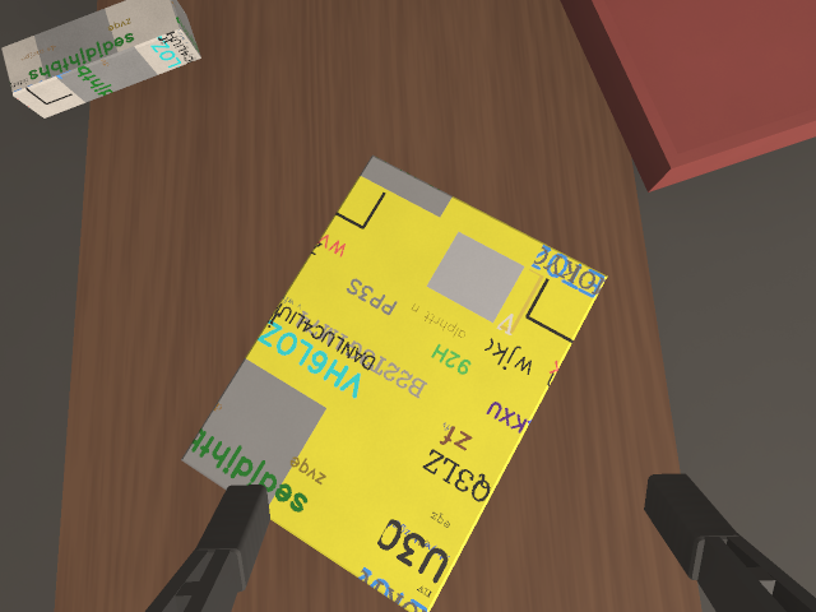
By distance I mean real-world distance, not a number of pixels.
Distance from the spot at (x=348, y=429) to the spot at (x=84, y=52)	211 mm
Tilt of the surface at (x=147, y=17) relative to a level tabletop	0°
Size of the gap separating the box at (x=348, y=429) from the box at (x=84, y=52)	121 mm
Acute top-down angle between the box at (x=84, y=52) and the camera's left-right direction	21°
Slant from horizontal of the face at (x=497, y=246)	0°
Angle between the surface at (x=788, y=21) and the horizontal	0°
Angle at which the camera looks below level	79°
